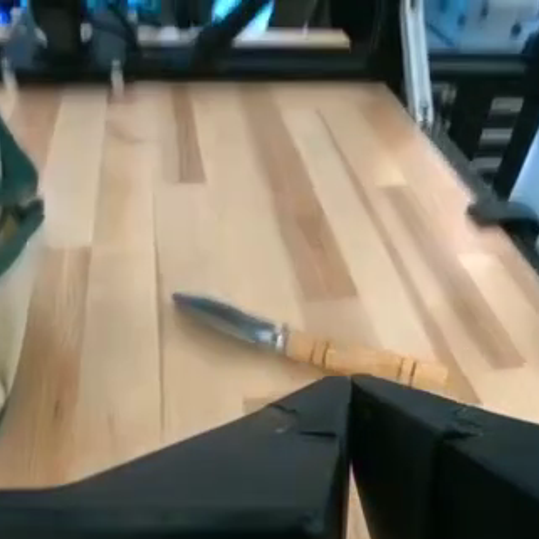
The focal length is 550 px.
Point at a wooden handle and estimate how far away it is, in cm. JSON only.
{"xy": [341, 360], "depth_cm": 30.5}
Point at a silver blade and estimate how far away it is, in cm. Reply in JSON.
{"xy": [237, 324], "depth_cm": 32.6}
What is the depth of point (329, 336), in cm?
33.8
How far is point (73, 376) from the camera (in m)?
0.30
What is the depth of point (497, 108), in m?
0.69
